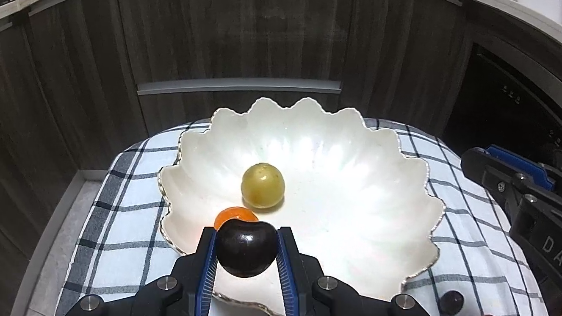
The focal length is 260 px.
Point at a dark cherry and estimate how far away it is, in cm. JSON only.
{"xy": [246, 250], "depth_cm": 10.5}
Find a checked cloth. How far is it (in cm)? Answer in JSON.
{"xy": [131, 219], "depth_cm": 27.7}
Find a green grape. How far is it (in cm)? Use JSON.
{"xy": [262, 186], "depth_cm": 26.1}
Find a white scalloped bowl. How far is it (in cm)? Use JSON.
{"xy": [398, 151], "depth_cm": 27.7}
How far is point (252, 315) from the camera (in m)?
0.203
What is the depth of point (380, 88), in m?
0.655
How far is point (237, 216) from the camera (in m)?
0.233
